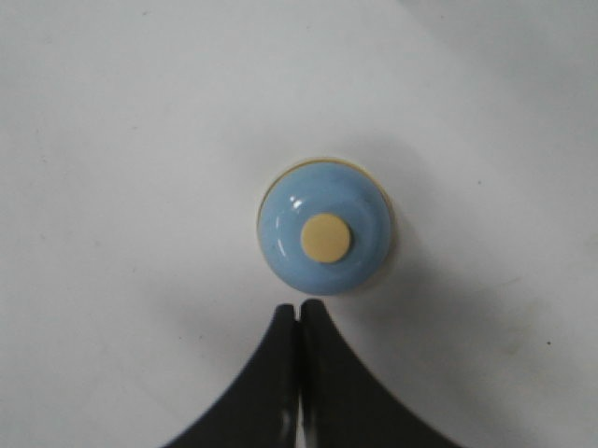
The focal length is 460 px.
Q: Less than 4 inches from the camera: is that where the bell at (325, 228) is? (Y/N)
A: N
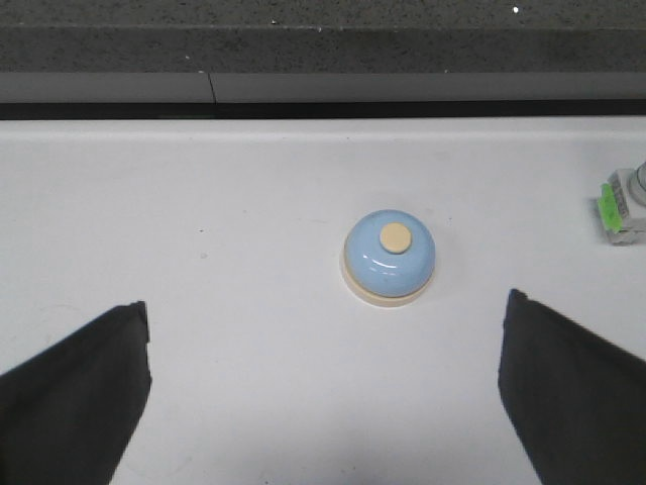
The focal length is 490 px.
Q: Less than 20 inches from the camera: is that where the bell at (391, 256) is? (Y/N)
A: Y
